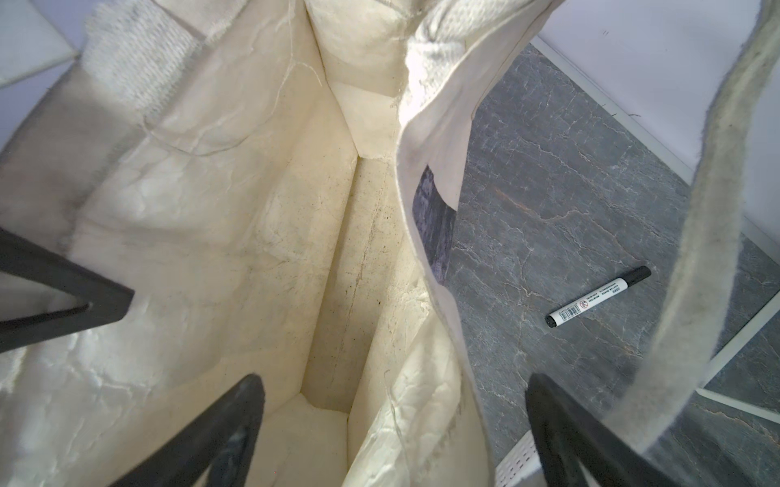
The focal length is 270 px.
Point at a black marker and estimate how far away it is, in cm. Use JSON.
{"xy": [556, 318], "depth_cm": 32.5}
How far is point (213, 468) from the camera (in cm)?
7.9
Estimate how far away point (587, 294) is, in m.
0.333
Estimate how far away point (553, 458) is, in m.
0.080
